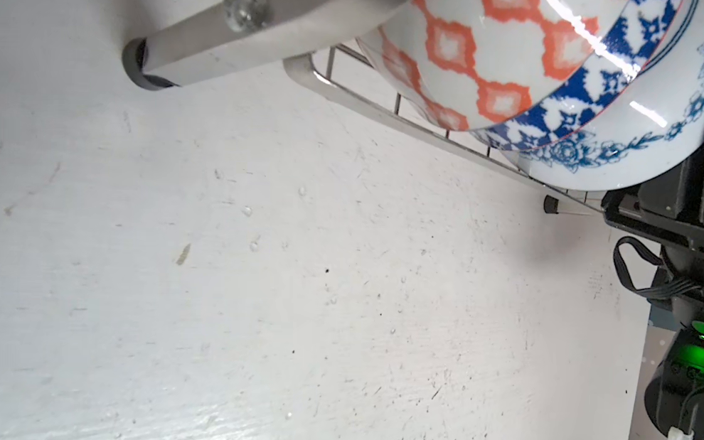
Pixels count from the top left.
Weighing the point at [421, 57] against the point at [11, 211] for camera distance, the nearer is the point at [421, 57].
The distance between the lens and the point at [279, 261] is 9 inches.
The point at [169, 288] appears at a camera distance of 8 inches.
